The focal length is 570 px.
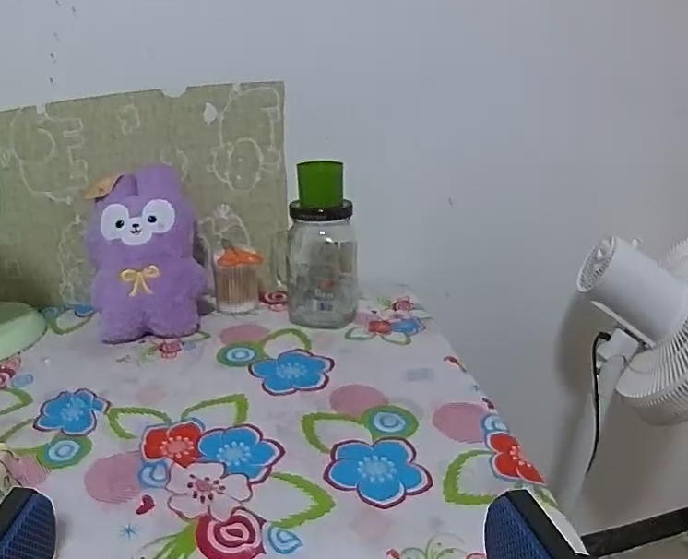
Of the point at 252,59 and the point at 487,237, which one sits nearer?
the point at 252,59

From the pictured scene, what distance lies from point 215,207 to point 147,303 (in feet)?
0.608

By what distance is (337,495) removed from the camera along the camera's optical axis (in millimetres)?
392

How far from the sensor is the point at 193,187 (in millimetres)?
736

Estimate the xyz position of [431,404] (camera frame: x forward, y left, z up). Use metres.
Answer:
(0.514, -0.082, -0.114)

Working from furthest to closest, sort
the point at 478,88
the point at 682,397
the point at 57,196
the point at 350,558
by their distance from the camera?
the point at 478,88 → the point at 57,196 → the point at 682,397 → the point at 350,558

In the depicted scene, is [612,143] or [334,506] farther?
[612,143]

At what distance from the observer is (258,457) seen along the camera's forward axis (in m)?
0.433

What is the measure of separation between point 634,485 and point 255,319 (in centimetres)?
95.2

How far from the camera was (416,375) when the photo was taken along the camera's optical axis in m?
0.564

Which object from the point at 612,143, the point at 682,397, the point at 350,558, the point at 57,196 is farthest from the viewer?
the point at 612,143

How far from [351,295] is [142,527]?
15.22 inches

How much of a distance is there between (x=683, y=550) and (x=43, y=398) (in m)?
1.493

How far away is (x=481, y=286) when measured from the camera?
856 mm

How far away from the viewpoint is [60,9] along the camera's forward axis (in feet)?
2.044

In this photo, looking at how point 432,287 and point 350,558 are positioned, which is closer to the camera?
point 350,558

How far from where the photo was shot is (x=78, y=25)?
25.02 inches

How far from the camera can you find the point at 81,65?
2.146 feet

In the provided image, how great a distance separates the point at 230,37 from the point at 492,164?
15.85 inches

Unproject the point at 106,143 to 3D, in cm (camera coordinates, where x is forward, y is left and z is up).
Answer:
(69.4, 30.9, 18.7)

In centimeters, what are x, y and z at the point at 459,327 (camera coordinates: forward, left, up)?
(87.2, -18.1, -7.3)

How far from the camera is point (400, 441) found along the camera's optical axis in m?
0.458

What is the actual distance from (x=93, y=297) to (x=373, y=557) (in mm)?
466
